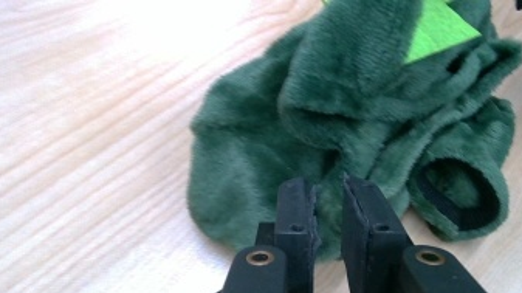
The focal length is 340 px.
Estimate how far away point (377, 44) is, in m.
0.114
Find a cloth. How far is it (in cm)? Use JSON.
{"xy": [366, 101], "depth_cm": 12.6}
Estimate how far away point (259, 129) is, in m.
0.144
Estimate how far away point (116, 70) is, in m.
0.203
